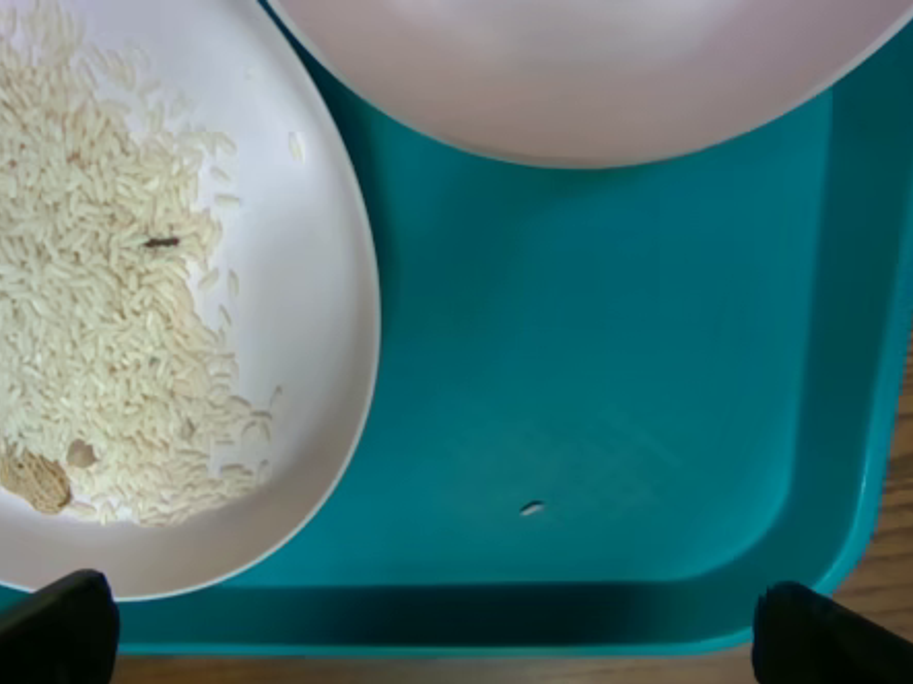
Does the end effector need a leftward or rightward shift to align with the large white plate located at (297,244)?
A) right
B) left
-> B)
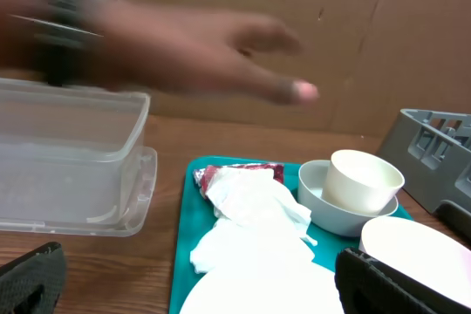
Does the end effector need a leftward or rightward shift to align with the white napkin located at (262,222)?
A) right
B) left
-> A)
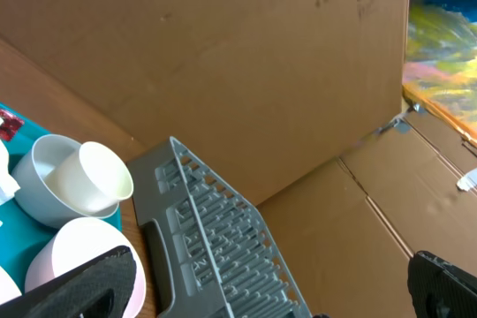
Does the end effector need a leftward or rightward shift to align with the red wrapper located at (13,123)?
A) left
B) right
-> A)
